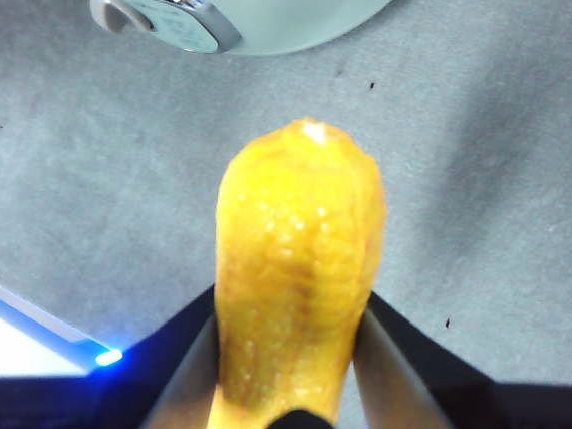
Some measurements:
What's the depth to the point at (363, 58), in centimeters? A rough figure will do. 31
From the camera, how far is the point at (553, 380), in centimeters? A rough figure will do. 29
dist the point at (438, 404) to the point at (553, 380), in centimeters? A rough figure will do. 27
distance camera the point at (288, 70)
(Unit: centimeters) A rough figure will do. 32
How much is the distance from the point at (288, 70) to the point at (210, 157), in centimeters? A rough figure will do. 8
How far is the point at (18, 228) from where the picture was taken, in centimeters? A rough figure will do. 37
Which of the two, the point at (504, 335) or the point at (438, 404), is further from the camera? point at (504, 335)
